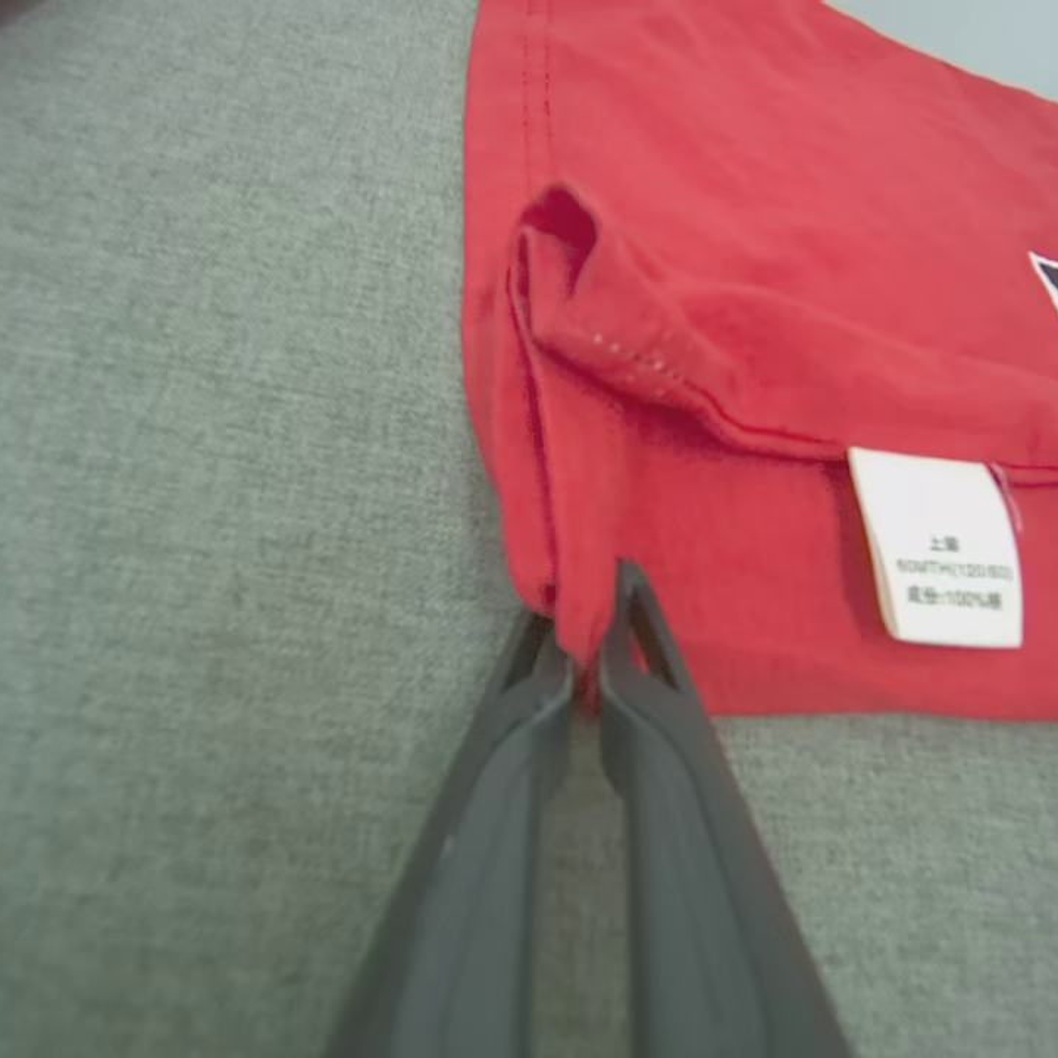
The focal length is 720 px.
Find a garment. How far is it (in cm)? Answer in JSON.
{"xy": [823, 247], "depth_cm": 15.1}
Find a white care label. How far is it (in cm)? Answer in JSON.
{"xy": [935, 509], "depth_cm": 11.2}
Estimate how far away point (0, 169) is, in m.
0.108
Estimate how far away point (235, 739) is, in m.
0.082
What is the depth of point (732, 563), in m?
0.108
